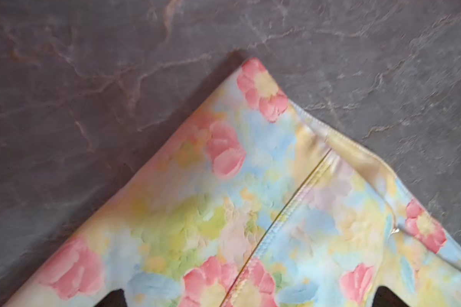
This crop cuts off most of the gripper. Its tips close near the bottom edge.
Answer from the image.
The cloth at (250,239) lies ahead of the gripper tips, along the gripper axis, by 2.8 inches.
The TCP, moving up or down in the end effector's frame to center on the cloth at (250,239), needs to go 1.6 inches down.
